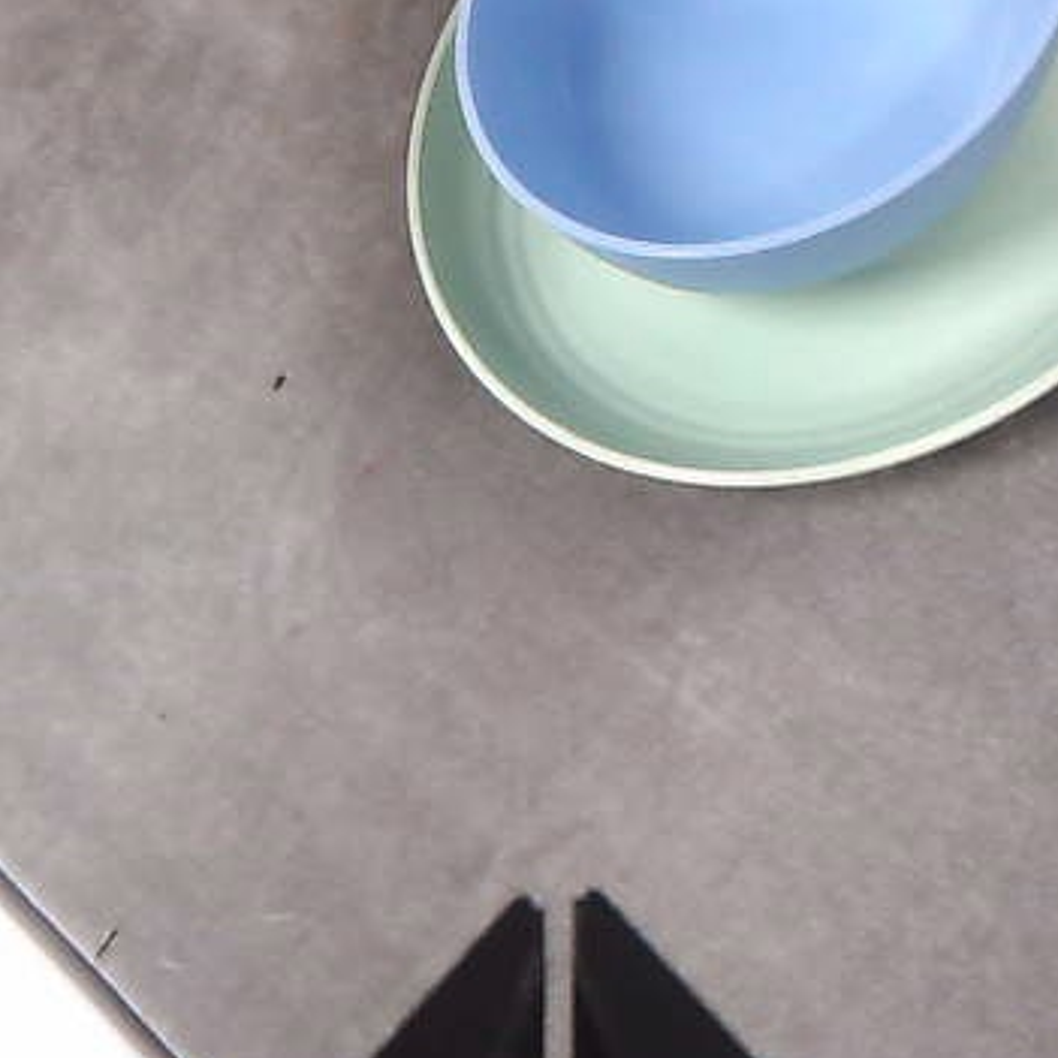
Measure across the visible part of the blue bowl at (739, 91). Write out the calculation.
True size: about 12.3 cm
Edge pixels: (462, 91), (1032, 91)
Size in the image = 1032 - 462 = 570 px
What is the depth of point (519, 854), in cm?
31.6
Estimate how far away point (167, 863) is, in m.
0.350
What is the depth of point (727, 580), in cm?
31.7
